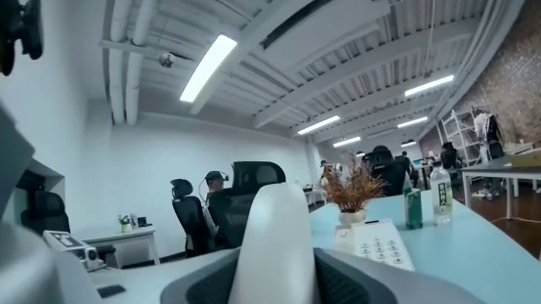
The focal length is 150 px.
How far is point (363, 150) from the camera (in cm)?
449.0
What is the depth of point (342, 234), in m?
0.351
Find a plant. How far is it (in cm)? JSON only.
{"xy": [352, 192], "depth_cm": 44.6}
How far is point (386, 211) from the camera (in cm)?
63.4
